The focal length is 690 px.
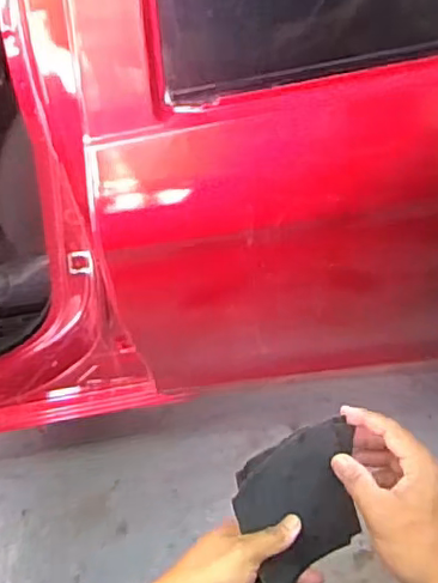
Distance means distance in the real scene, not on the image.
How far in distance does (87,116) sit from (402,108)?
3.799ft

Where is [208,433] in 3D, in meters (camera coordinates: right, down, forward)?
(-0.025, 0.356, 1.699)

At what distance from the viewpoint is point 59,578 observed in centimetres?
152.3

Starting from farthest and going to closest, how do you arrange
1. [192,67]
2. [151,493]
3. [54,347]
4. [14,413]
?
[151,493] → [14,413] → [54,347] → [192,67]

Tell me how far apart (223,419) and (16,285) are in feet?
2.11

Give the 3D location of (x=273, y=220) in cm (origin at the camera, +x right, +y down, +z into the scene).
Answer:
(13.2, -16.9, 165.5)

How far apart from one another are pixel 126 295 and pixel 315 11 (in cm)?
96.8

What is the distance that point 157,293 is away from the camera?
1.65 meters

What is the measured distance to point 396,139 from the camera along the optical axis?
1.76 meters

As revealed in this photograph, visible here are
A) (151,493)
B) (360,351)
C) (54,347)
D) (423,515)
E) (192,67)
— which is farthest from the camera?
(360,351)

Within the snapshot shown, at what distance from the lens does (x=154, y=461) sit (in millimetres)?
1653

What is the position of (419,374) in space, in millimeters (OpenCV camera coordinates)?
(471, 194, 1582)

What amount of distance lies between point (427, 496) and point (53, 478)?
50.93 inches

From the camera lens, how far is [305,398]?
171.1 cm

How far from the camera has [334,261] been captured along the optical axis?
1.75 m

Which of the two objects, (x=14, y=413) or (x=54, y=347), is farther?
(x=14, y=413)

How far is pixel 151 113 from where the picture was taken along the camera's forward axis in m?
0.74

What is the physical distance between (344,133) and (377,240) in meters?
0.28

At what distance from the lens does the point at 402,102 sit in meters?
1.69

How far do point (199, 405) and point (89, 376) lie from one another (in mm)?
433

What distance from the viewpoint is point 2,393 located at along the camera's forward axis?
4.368 feet

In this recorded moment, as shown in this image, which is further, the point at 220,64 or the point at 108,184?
the point at 108,184

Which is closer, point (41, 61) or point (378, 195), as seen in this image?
point (41, 61)
